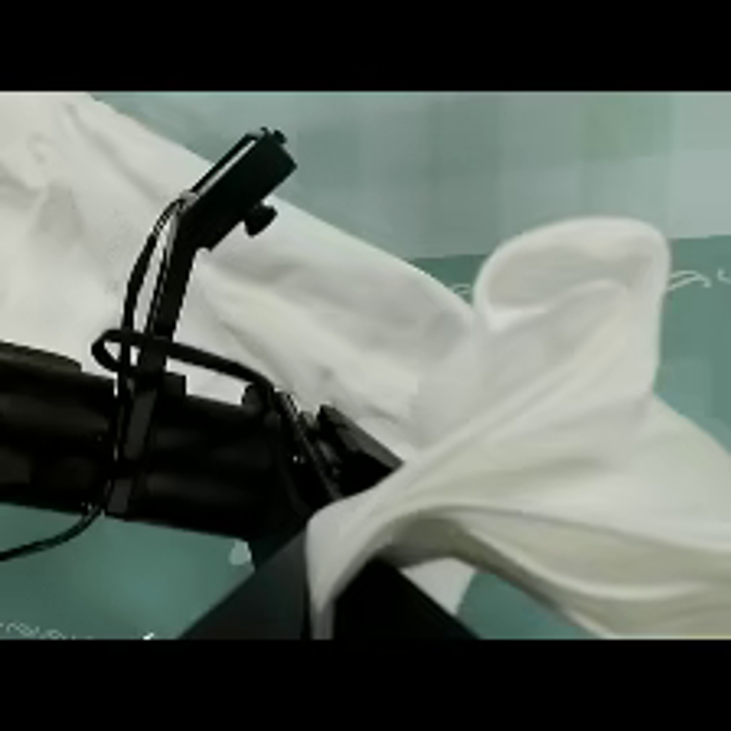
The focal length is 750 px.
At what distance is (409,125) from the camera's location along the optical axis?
40.7 centimetres

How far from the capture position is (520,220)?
1.250 ft

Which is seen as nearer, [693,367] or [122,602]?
[693,367]

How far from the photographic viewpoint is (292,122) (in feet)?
1.442

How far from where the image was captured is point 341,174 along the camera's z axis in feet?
1.399

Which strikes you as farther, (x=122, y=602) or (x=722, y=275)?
(x=122, y=602)

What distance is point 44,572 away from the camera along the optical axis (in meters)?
0.544

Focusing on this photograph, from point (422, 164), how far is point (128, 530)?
0.994 ft

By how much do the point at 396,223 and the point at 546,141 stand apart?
86 mm

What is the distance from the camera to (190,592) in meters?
0.484

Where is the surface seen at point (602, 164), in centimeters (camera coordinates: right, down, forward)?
(13.8, -11.7, 36.2)

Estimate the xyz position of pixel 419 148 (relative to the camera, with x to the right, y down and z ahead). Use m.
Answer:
(0.055, -0.139, 0.405)

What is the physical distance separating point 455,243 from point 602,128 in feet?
0.285

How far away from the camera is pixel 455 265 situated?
0.397 meters

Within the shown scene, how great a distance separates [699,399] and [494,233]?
0.128 metres

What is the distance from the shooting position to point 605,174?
0.362 m

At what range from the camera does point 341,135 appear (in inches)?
16.74

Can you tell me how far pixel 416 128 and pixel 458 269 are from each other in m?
0.081

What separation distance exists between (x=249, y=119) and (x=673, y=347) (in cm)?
27.4

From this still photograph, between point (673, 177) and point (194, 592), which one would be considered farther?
point (194, 592)

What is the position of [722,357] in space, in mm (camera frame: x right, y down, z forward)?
(183, -22, 339)
